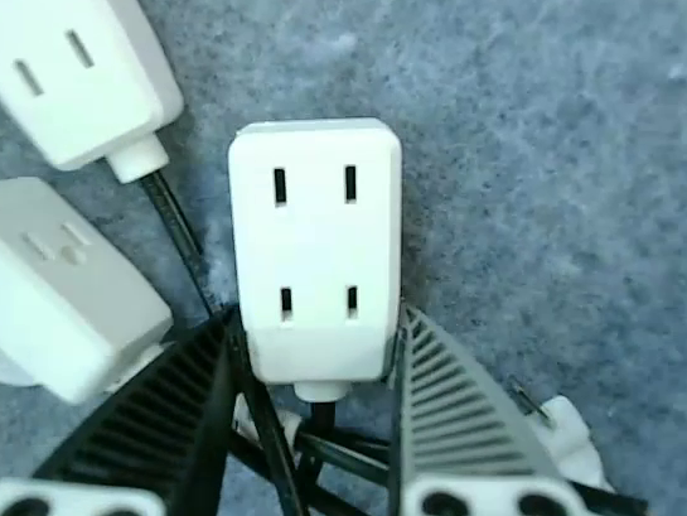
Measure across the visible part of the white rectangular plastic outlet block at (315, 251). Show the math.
Actual size ≈ 3.1 cm
Opposite edges: (236, 253), (400, 249)
Size in the image = √((400 - 236)² + (253 - 249)²) = 164 px
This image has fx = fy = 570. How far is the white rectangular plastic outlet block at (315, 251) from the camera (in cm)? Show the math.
Depth = focal length × actual size / size in the image = 570 × 3.1 / 164 = 10.8 cm
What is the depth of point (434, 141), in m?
0.124
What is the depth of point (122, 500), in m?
0.074
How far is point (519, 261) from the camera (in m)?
0.130
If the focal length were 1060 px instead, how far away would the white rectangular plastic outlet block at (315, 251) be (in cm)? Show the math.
Depth = focal length × actual size / size in the image = 1060 × 3.1 / 164 = 20.0 cm
